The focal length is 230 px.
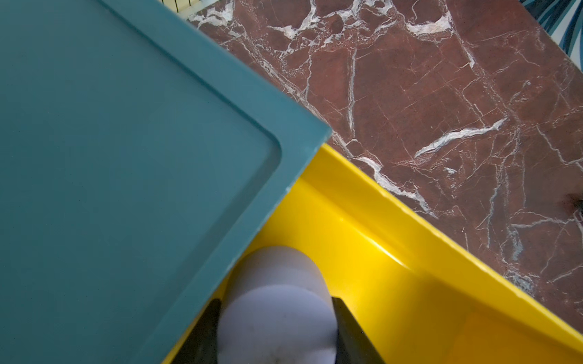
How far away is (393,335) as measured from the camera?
5.15 inches

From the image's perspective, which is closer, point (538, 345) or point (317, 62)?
point (538, 345)

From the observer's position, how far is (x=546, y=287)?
0.951ft

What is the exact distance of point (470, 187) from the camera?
304 mm

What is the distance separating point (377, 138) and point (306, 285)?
0.267 metres

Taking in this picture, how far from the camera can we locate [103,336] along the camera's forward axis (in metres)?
0.058

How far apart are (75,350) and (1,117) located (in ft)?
0.241

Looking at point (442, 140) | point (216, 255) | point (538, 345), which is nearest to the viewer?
point (216, 255)

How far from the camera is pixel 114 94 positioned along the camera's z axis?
7.1cm

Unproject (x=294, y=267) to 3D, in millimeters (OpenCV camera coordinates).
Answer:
(1, 29, 85)

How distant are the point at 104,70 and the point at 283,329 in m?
0.099

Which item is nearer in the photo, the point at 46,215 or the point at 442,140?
the point at 46,215

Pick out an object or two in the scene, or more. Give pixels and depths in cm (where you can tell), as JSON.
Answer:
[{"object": "open yellow drawer", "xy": [375, 220]}, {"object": "chest", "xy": [87, 148], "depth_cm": 6.8}, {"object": "lilac case", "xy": [275, 343], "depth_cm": 7.4}]

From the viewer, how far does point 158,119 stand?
7.0cm

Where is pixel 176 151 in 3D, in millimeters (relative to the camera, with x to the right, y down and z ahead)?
(-35, -9, 68)

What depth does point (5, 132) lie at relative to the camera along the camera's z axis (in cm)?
6.8

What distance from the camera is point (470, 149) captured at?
1.022 ft

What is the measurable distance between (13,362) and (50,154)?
54 millimetres
